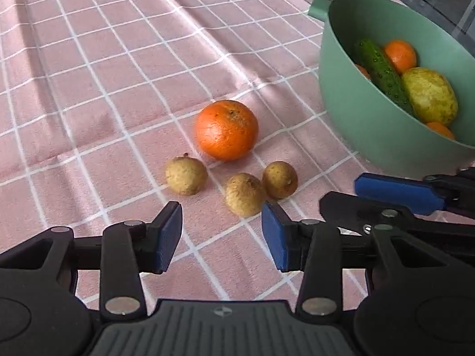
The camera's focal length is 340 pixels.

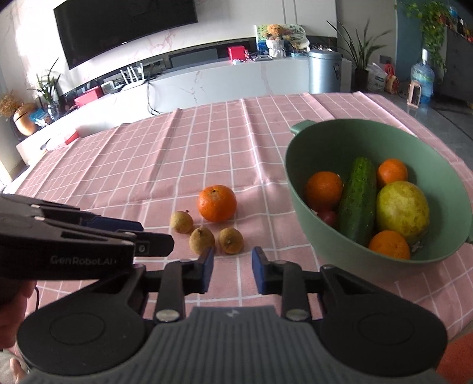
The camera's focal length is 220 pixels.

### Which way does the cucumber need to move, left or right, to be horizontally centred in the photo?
Left

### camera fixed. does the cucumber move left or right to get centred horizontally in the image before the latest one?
Left

